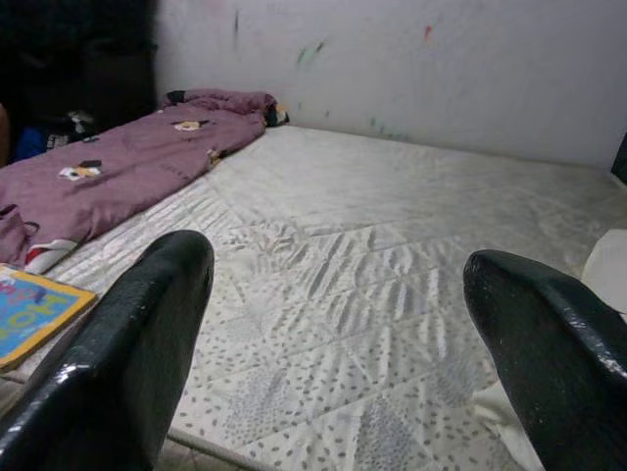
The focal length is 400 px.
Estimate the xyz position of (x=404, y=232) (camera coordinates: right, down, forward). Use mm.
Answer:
(197, -8, 886)

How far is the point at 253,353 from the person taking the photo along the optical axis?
0.550 metres

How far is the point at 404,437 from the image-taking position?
45.3 cm

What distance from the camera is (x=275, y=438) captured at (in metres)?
0.444

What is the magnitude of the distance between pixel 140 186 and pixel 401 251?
0.625 metres

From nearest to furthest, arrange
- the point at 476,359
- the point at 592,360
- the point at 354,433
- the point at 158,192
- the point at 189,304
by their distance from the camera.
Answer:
the point at 592,360 → the point at 189,304 → the point at 354,433 → the point at 476,359 → the point at 158,192

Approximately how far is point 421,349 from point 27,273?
2.095 feet

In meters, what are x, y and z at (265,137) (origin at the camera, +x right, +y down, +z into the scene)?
(-0.179, -0.356, 1.454)

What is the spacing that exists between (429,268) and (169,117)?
3.781 ft

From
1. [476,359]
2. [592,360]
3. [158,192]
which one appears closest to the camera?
[592,360]

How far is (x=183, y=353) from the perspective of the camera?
3.33 inches

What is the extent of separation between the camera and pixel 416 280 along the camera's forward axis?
0.725m

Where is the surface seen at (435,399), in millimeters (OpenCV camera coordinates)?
(151, 206, 500)

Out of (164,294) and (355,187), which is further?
(355,187)

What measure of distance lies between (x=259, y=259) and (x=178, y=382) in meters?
0.678

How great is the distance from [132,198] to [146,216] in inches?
2.22

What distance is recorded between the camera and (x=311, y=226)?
0.881 meters

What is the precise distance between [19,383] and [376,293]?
0.512 meters

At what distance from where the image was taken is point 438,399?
1.641ft

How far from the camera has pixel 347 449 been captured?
43.6cm

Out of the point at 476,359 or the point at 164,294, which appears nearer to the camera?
the point at 164,294

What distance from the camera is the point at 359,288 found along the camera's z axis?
69.3cm
